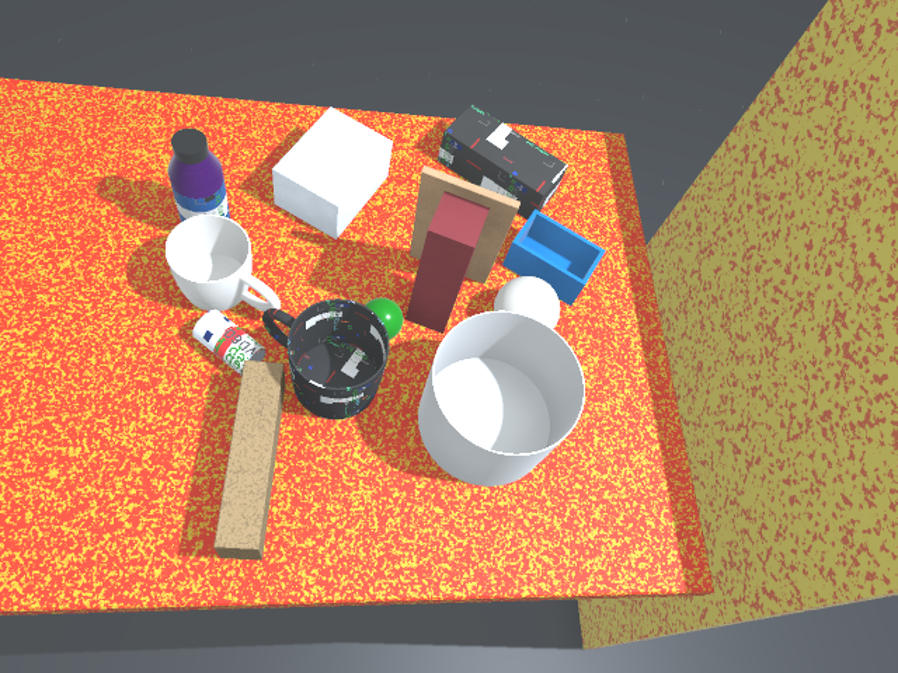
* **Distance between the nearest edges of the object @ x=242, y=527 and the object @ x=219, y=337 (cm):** 0.4
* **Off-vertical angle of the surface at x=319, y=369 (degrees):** 90
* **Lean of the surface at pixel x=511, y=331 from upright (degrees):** 1
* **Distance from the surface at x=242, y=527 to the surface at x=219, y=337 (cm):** 18.1
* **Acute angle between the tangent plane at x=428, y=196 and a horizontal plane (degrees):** 79
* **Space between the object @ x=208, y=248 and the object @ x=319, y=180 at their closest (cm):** 7.6
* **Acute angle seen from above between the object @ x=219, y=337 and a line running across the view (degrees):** 37
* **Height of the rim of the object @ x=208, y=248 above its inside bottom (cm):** 5.9
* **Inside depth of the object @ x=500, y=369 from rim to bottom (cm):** 9.5
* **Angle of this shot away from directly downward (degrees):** 28
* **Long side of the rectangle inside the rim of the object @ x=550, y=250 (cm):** 7.8
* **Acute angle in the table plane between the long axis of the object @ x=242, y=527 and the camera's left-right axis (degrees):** 89
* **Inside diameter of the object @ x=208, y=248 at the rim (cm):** 7.1
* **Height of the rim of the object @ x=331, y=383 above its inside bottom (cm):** 7.8
